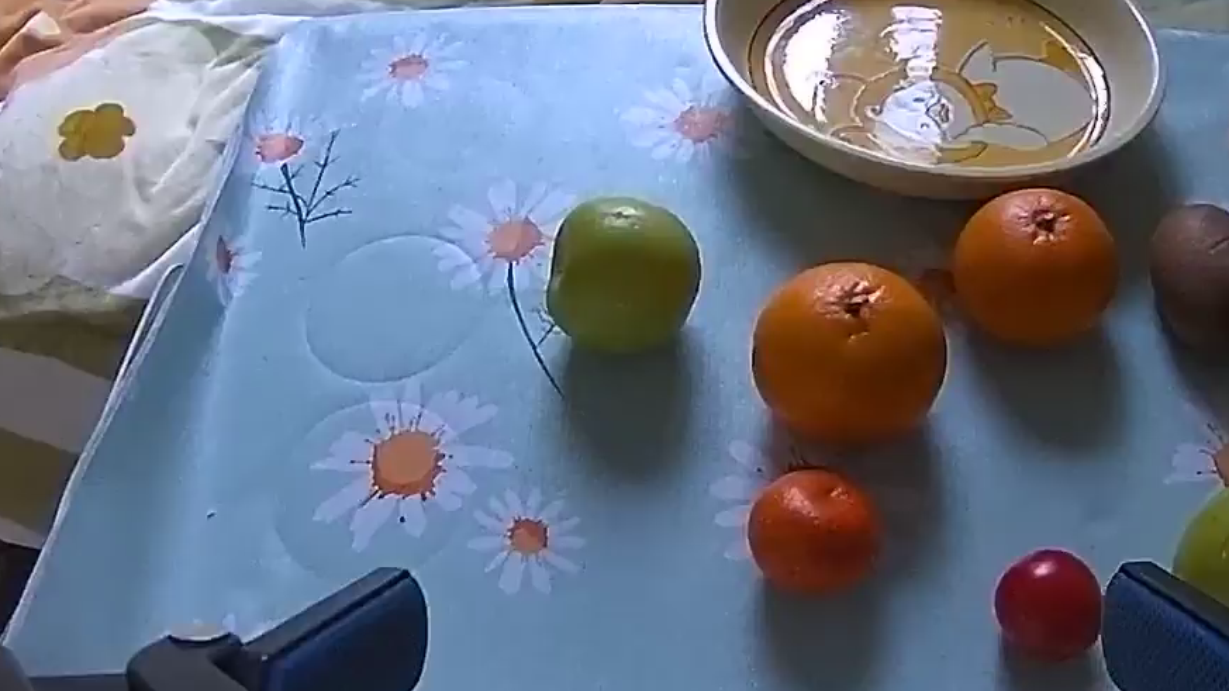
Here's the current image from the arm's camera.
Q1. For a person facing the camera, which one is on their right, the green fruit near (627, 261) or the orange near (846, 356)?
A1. the green fruit

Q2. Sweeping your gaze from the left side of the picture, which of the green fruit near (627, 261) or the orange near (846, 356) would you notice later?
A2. the orange

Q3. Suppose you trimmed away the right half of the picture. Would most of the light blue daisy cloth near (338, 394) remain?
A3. yes

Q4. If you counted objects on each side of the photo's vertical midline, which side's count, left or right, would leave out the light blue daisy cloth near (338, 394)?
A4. right

